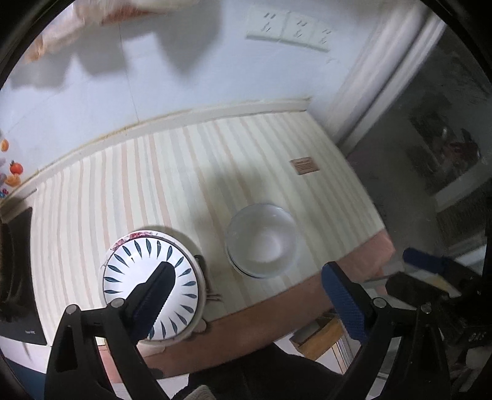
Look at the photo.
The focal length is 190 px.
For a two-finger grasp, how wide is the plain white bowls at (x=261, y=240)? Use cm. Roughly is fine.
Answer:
12
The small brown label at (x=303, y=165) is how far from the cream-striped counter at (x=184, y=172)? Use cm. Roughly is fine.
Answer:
30
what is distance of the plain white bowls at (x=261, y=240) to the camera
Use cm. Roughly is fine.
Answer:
34
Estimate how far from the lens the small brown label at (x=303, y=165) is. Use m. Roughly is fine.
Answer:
0.48
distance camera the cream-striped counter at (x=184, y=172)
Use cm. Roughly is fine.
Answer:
41
